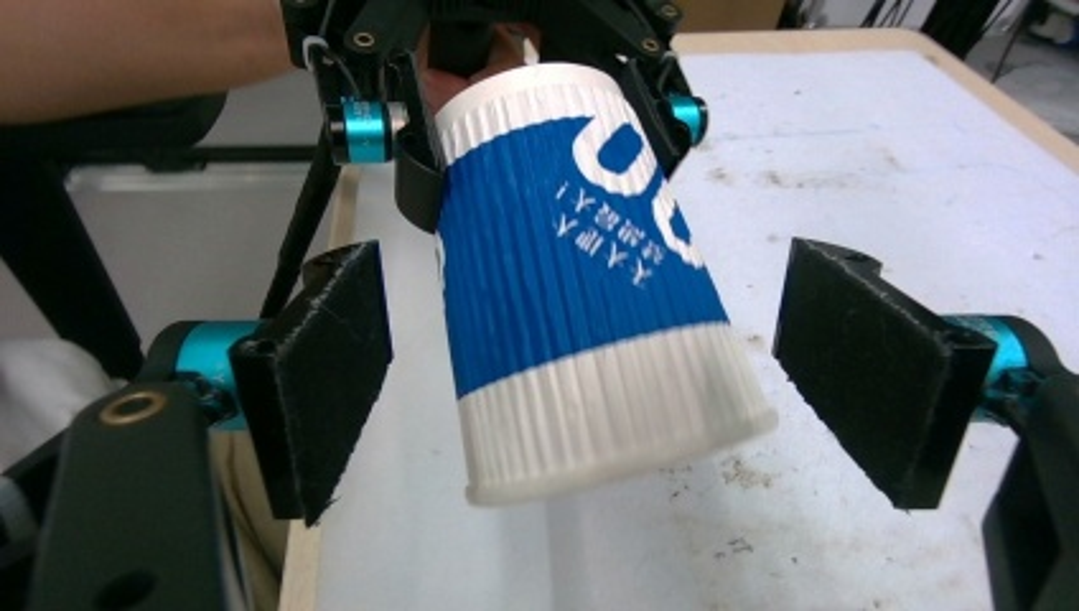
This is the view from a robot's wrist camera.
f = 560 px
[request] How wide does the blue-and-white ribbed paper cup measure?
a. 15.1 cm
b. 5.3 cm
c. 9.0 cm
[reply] b. 5.3 cm
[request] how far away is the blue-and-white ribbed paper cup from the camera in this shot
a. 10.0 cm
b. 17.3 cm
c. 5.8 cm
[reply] a. 10.0 cm
